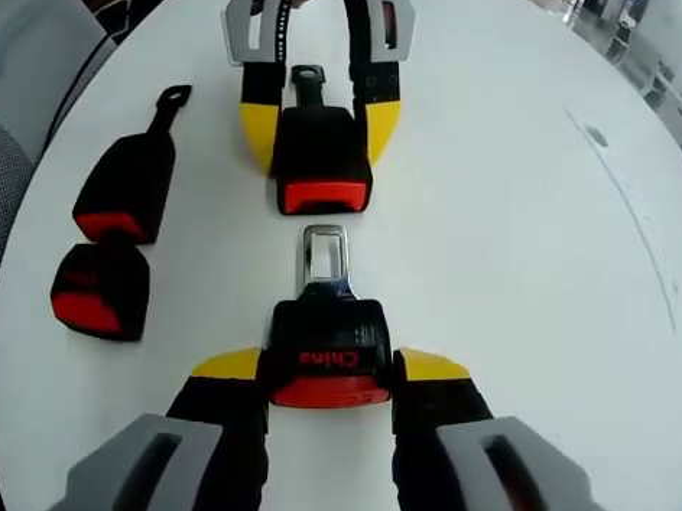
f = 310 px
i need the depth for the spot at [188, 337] ~0.13 m
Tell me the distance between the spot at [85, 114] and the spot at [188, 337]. ~0.25 m
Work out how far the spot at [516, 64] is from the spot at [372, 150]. ~0.34 m
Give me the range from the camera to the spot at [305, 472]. ~0.11 m
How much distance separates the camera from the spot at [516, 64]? ~0.32 m
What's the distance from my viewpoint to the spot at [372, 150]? ~0.17 m
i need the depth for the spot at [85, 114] ~0.20 m
